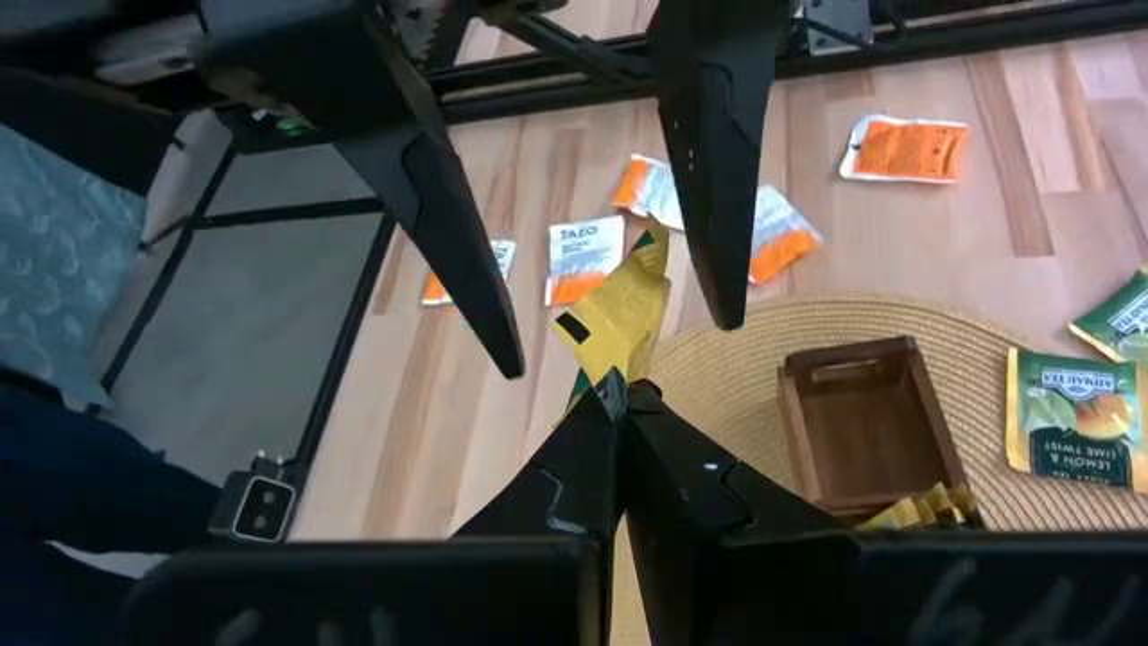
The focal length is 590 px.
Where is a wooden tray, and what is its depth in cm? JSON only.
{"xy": [870, 440], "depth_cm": 35.1}
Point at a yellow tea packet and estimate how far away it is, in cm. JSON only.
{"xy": [1073, 420], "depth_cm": 32.7}
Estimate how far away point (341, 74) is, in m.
0.098
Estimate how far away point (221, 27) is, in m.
0.093
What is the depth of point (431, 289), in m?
0.529
